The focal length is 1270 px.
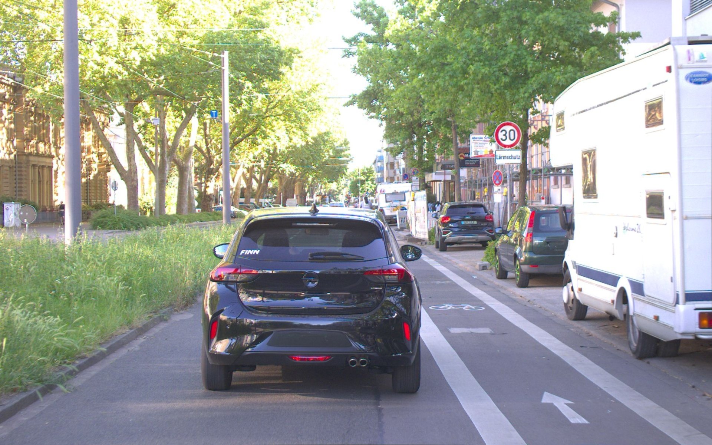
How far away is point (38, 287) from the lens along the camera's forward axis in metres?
14.7

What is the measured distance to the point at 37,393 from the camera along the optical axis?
375 inches

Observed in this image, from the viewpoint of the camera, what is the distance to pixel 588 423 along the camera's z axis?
30.9ft

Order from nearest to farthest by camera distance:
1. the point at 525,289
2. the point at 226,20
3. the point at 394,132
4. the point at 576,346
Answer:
the point at 576,346, the point at 525,289, the point at 394,132, the point at 226,20

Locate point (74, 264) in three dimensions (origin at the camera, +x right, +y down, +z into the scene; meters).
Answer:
(-3.74, 0.62, 17.05)

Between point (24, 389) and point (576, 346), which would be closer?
point (24, 389)

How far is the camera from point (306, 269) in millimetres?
9155

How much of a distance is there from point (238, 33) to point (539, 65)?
4947 centimetres

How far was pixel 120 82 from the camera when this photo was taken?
3027 inches

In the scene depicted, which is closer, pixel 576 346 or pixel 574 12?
pixel 576 346

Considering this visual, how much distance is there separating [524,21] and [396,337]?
20054mm

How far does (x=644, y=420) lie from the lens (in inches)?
377

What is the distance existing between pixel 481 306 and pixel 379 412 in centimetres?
1002

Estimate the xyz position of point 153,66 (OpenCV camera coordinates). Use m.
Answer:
(-11.88, -8.91, 75.44)

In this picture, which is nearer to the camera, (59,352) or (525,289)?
(59,352)

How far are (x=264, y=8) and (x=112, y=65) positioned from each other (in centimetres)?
1081

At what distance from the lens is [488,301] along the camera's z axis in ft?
65.9

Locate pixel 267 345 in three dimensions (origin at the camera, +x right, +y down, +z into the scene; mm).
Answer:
(-602, 889, 8927)

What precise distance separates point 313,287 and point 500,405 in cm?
208

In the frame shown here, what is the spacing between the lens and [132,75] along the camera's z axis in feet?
245

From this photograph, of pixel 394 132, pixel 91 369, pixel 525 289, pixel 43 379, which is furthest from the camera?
pixel 394 132

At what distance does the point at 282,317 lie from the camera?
9029 mm

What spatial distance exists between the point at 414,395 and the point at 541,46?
63.3ft
